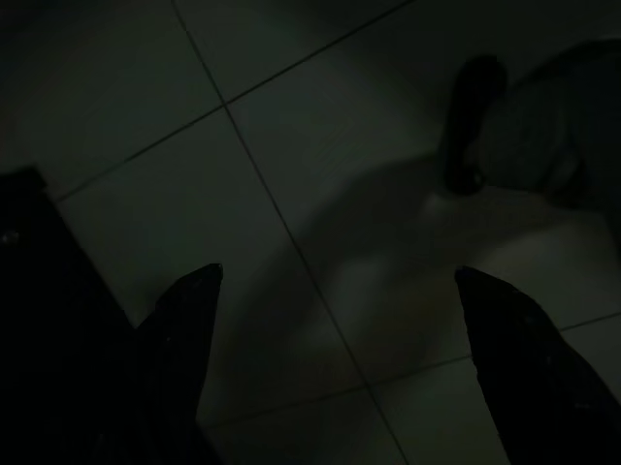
Question: How far away from the viewer does point (451, 364) sit?
Answer: around 63.8 centimeters

Question: Which is closer to the camera if you compare point (242, 449) and point (417, 355)?
Answer: point (417, 355)

Question: Give me the range from the camera to point (273, 69).
Answer: around 55.2 centimeters

Question: Depth comparison between point (589, 373) and point (504, 255): which is farther?
Answer: point (504, 255)

Question: If you stretched a string from point (242, 449) straight to point (417, 355), how long would it be?
Answer: around 43.5 centimeters

Question: From the viewpoint of this shot, is point (335, 350) under 31 centimeters away? (Y/N)
Answer: N

